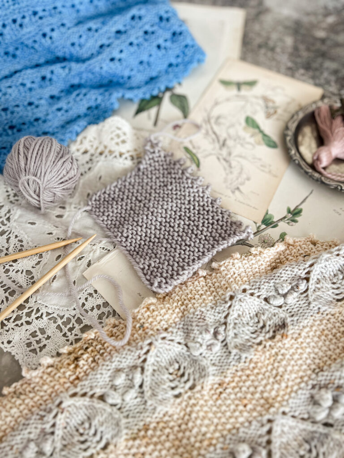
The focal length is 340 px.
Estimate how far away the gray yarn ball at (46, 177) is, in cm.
24.0
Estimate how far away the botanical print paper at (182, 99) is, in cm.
34.5
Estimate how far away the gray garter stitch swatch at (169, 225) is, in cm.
24.8
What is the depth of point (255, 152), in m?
0.306
